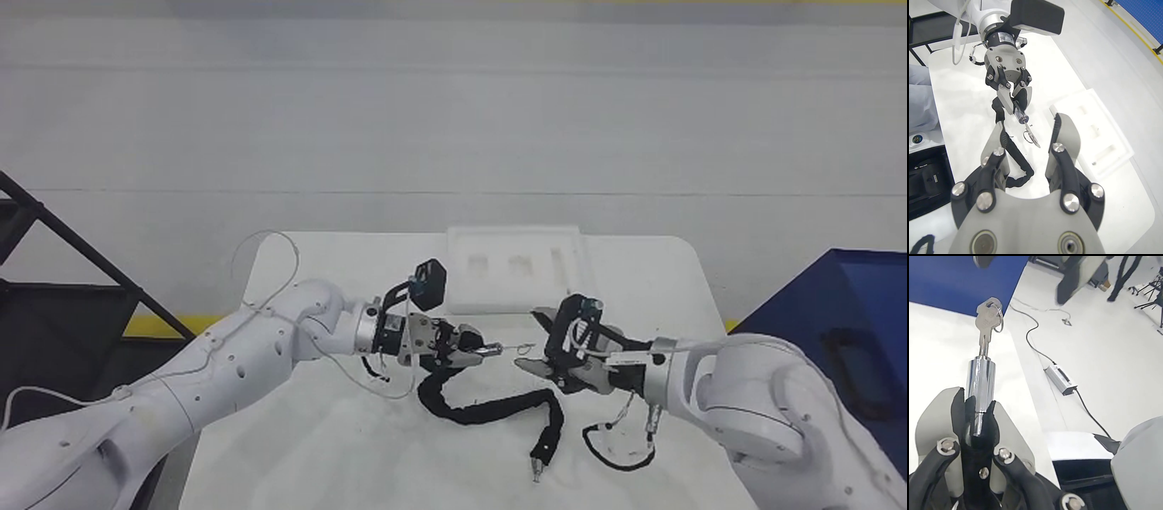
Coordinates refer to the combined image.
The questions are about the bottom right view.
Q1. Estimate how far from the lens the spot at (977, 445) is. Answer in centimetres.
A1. 10.5 centimetres

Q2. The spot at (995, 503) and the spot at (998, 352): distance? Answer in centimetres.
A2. 47.1 centimetres

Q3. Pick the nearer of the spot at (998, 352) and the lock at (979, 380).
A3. the lock at (979, 380)

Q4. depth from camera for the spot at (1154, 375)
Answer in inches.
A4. 113.4 inches

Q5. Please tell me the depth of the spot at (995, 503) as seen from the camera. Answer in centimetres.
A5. 10.5 centimetres

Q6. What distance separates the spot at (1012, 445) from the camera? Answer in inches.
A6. 3.6 inches

